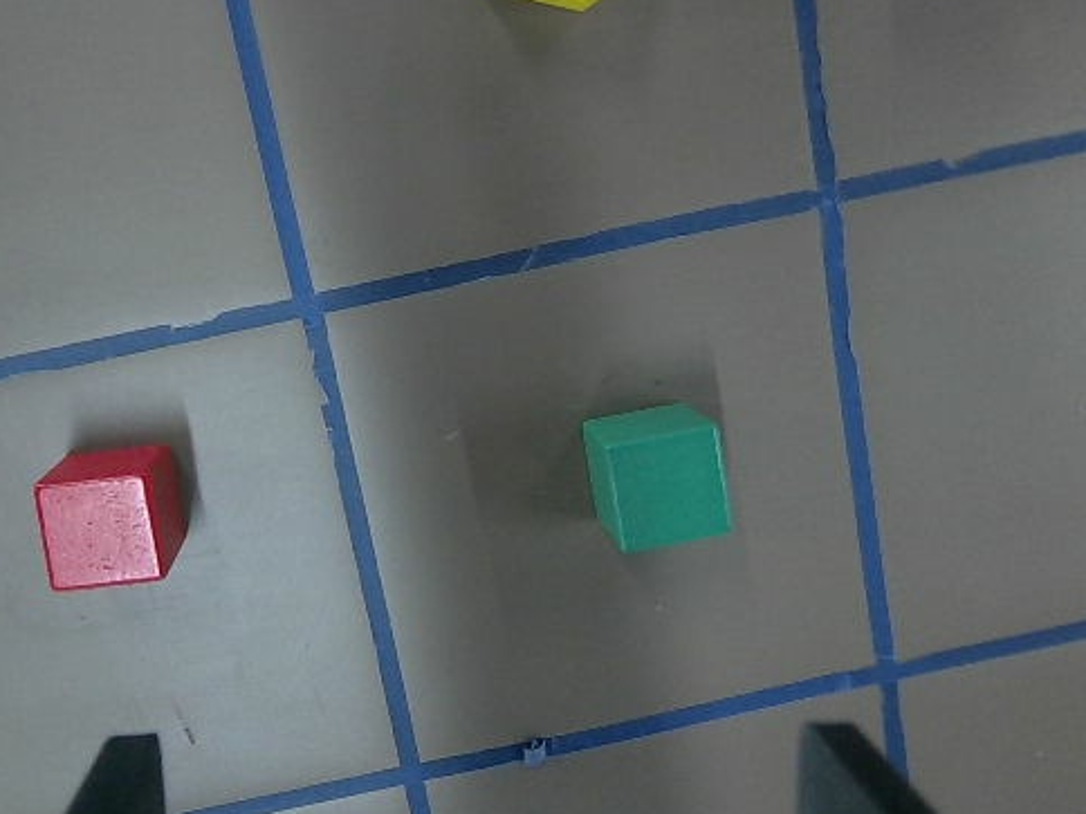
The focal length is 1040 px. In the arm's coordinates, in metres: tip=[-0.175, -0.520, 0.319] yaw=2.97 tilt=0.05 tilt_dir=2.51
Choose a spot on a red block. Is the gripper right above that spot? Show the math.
Red block: pixel (108, 507)
Spot straight below the gripper: (393, 406)
Offset right in the picture ≈ -0.123 m
Offset up in the picture ≈ -0.033 m
Picture right, in the arm's axes = (cos(yaw), sin(yaw)) = (cos(2.97), sin(2.97)) = (-0.985, 0.171)
Picture up, in the arm's axes = (-sin(yaw), cos(yaw)) = (-0.171, -0.985)
Move = offset right · picture right + offset up · picture up = -0.123 · (-0.985, 0.171) + (-0.033) · (-0.171, -0.985) = (0.127, 0.011) m
Target = tip + move = (-0.175, -0.520) + (0.127, 0.011) = (-0.048, -0.509) m
Length of the move = √(0.127² + 0.011²) = 0.127 m
Lined up (within 0.02 m)? 0.127 ≥ 0.02, so no
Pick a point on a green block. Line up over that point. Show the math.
Green block: pixel (658, 463)
Spot straight below the gripper: (393, 406)
Offset right in the picture ≈ 0.111 m
Offset up in the picture ≈ -0.019 m
Picture right, in the arm's axes = (cos(yaw), sin(yaw)) = (cos(2.97), sin(2.97)) = (-0.985, 0.171)
Picture up, in the arm's axes = (-sin(yaw), cos(yaw)) = (-0.171, -0.985)
Move = offset right · picture right + offset up · picture up = 0.111 · (-0.985, 0.171) + (-0.019) · (-0.171, -0.985) = (-0.106, 0.038) m
Target = tip + move = (-0.175, -0.520) + (-0.106, 0.038) = (-0.281, -0.482) m
Length of the move = √((-0.106)² + 0.038²) = 0.113 m
Lined up already (within 0.02 m)? 0.113 ≥ 0.02, so no
